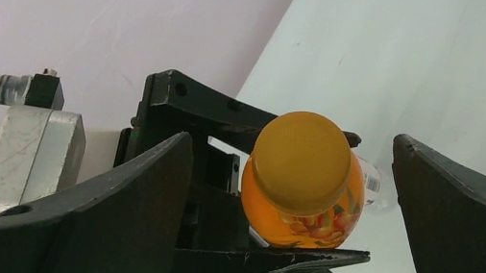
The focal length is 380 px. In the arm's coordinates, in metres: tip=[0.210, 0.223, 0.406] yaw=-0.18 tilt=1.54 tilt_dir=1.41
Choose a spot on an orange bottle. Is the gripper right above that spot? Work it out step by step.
Orange bottle: pixel (302, 183)
Where the gripper would land: (294, 144)
Offset right in the picture: about -0.002 m
Offset up in the picture: about -0.014 m
Picture right, in the arm's axes = (cos(yaw), sin(yaw)) = (cos(-0.18), sin(-0.18)) = (0.984, -0.179)
Picture up, in the arm's axes = (-sin(yaw), cos(yaw)) = (0.179, 0.984)
Move = offset right * picture right + offset up * picture up = -0.002 * (0.984, -0.179) + (-0.014) * (0.179, 0.984) = (-0.004, -0.013) m
Goal = tip + move = (0.210, 0.223) + (-0.004, -0.013) = (0.206, 0.210) m
Length of the move = sqrt((-0.004)^2 + (-0.013)^2) = 0.014 m
Lined up (within 0.02 m)? 0.014 < 0.02, so yes
